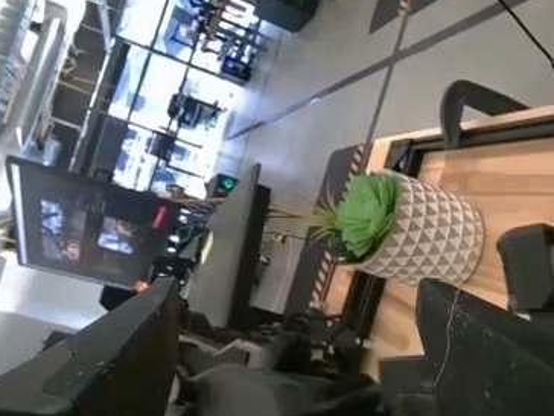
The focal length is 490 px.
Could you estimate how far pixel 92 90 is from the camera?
17.964 ft

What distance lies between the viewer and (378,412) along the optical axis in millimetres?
234

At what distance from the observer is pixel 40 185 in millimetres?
1049

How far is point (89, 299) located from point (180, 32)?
318.9 cm

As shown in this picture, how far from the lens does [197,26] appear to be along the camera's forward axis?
5.748 meters

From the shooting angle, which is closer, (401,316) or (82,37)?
(401,316)

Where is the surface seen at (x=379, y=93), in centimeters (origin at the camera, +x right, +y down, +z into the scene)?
(62.2, -69.5, 304.5)

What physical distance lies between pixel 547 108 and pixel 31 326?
565.1cm

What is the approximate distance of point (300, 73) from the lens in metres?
4.905

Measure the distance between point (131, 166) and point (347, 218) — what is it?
5269mm

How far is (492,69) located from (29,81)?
4.699 m

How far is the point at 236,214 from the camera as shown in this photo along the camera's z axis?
1.251 meters

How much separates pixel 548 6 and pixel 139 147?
14.821 feet

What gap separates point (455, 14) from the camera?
250.3 centimetres

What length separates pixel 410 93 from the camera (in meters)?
2.664

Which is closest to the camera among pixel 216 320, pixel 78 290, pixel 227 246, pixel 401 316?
pixel 401 316

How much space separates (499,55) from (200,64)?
4.229 metres

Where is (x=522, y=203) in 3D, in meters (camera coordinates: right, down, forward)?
(0.276, -0.005, 0.564)

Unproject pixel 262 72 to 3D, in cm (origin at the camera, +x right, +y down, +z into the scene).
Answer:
(-18.5, -166.3, 609.3)

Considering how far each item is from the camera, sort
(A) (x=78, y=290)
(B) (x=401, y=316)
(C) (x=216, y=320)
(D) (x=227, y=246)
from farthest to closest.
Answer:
(A) (x=78, y=290) → (D) (x=227, y=246) → (C) (x=216, y=320) → (B) (x=401, y=316)

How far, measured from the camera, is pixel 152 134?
5.608 meters

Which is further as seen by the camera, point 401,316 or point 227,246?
point 227,246

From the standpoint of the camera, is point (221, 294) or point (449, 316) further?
point (221, 294)
